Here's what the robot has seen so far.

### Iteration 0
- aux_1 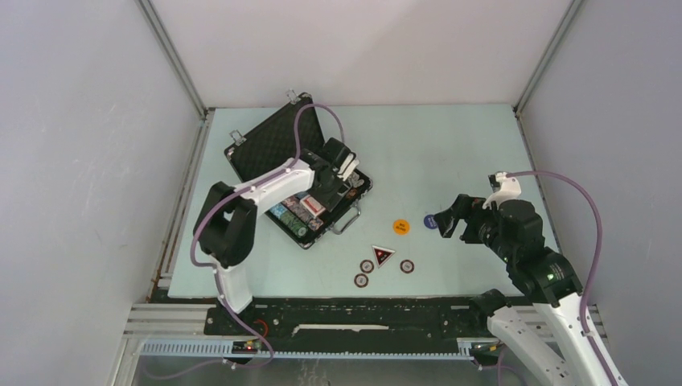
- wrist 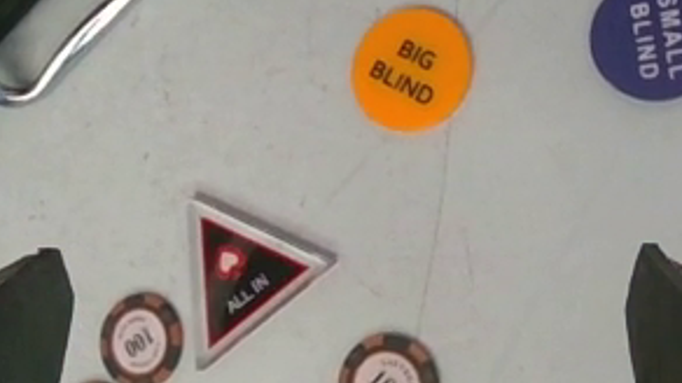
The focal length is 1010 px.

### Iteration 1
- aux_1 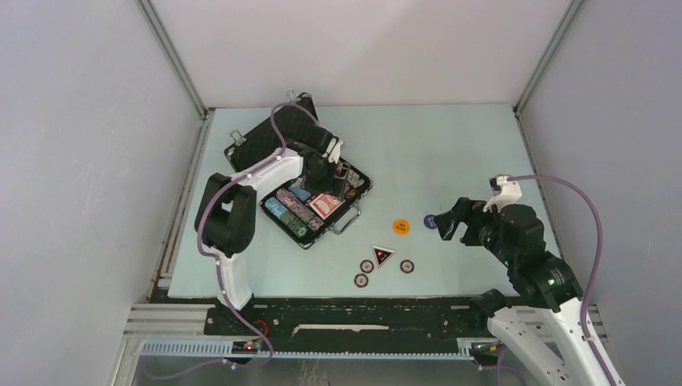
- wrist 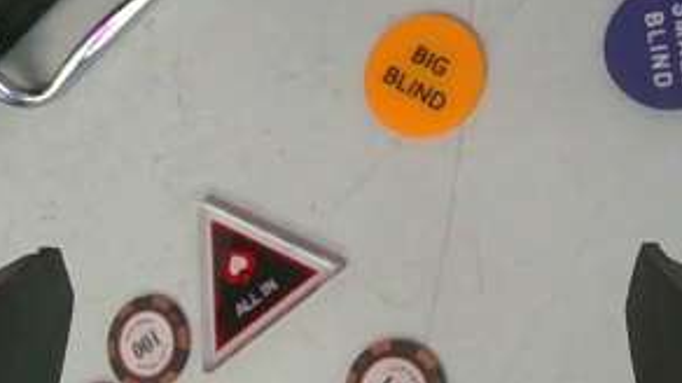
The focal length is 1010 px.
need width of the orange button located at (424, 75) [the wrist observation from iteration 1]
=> Roughly 4.8 centimeters.
